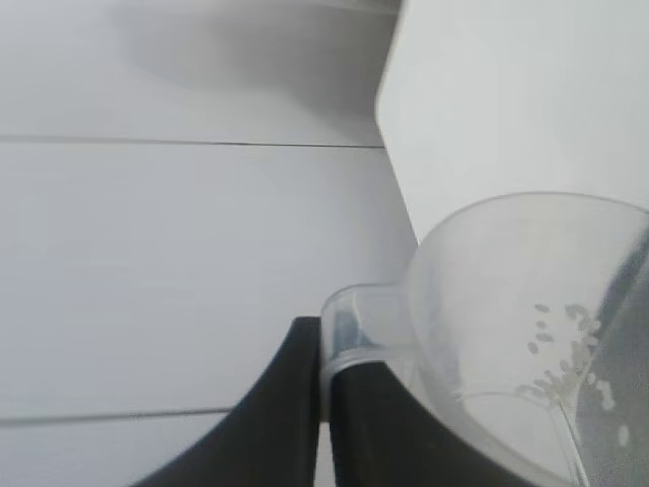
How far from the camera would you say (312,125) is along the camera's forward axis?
72.8 cm

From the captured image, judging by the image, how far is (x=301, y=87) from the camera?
759 millimetres

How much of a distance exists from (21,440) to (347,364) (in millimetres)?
495

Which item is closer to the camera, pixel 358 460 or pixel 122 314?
pixel 358 460

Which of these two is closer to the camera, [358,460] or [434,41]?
[358,460]

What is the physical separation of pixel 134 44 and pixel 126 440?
52.8 cm

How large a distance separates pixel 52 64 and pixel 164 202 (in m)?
0.260

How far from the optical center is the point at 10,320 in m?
0.526

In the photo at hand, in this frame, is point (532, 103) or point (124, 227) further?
point (124, 227)

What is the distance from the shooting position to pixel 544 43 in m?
0.312

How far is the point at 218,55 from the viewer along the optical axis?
75.9cm

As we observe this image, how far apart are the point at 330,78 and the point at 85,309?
46.1 centimetres

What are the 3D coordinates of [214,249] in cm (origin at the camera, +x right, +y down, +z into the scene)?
(-13.5, 2.2, 60.5)

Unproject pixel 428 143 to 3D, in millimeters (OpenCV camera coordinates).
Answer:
(91, -81, 492)

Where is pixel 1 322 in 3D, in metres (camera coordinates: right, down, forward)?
(-0.326, 0.091, 0.523)

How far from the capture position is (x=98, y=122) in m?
0.664

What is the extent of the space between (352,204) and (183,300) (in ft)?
0.789

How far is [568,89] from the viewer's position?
30.0 centimetres

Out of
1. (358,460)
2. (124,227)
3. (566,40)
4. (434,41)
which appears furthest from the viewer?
(124,227)

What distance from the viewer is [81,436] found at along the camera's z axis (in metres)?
0.480

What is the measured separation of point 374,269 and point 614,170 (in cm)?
37.1

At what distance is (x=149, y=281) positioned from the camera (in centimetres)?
57.1

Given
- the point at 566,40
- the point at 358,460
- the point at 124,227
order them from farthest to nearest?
the point at 124,227, the point at 566,40, the point at 358,460
